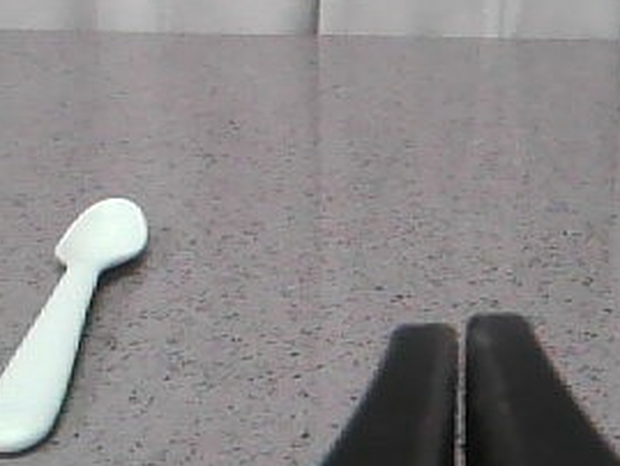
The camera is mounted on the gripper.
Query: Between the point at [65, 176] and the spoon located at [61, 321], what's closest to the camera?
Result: the spoon located at [61, 321]
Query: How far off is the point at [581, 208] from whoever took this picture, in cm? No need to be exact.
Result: around 52 centimetres
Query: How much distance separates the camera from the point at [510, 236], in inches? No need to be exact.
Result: around 19 inches
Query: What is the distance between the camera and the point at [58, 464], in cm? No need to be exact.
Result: around 35 centimetres
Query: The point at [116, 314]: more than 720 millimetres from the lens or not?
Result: no
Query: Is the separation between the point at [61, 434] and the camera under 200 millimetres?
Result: no
